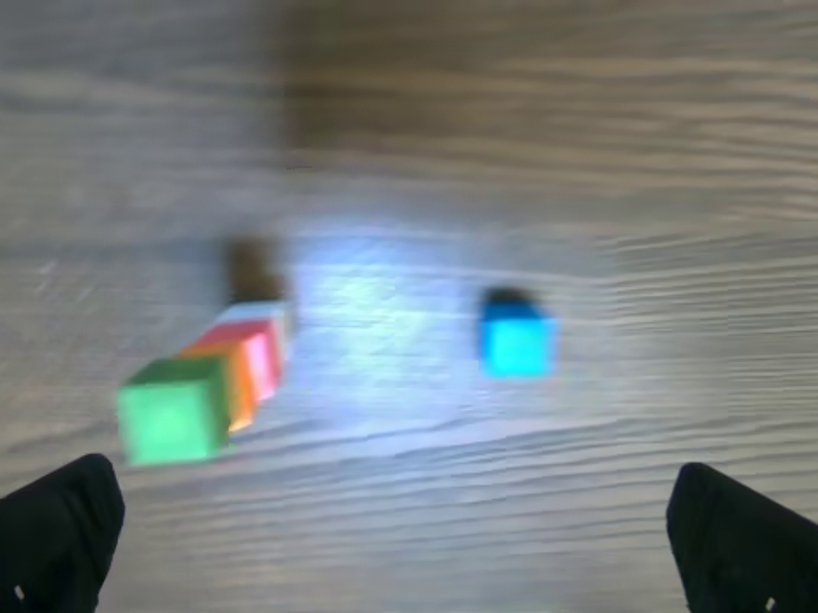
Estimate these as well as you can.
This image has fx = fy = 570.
Q1. Estimate how far the green cube seen at 170,416 sits to the left or right of the gripper tips.
1: left: 6.7 centimeters 2: right: 6.7 centimeters
A1. 1

Q2. Say whether the orange cube seen at 238,378 is less than 5.5 centimeters from the pincer tips.
1: No 2: Yes
A2. 1

Q3. What's the along-axis gap between the gripper tips and the green cube seen at 170,416?
1: 1.5 centimeters 2: 0.7 centimeters 3: 6.0 centimeters 4: 3.0 centimeters
A3. 3

Q4. Along the line the hand is pointing, how far ahead of the fingertips does the pink cube seen at 262,335 lie?
1: 22.0 centimeters 2: 6.6 centimeters 3: 12.1 centimeters
A4. 3

